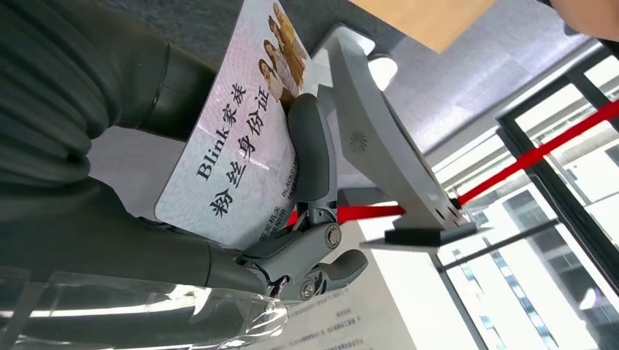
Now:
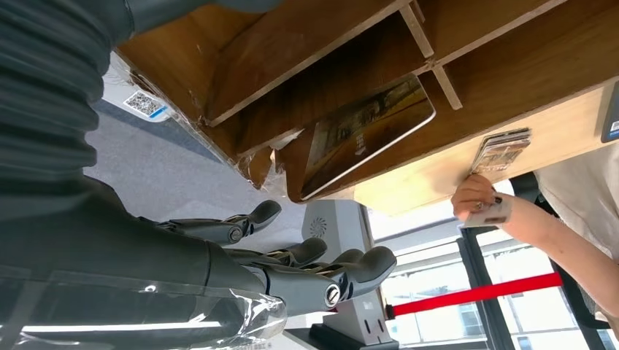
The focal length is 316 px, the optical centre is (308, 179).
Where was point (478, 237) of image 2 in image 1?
[518, 121]
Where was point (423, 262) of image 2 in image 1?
[468, 167]
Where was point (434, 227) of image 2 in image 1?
[469, 127]
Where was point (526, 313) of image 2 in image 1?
[592, 177]
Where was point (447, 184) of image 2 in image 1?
out of view
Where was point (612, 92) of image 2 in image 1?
out of view
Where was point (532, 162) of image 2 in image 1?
out of view
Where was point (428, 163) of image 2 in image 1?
out of view
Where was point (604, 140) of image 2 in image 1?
out of view
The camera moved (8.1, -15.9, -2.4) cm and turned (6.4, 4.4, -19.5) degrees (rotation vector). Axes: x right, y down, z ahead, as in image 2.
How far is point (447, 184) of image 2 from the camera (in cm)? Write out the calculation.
Match in image 1: out of view, so can't triangulate
Depth ≈ 51.9 cm
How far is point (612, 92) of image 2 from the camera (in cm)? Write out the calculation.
Match in image 1: out of view, so can't triangulate
Depth ≈ 33.7 cm
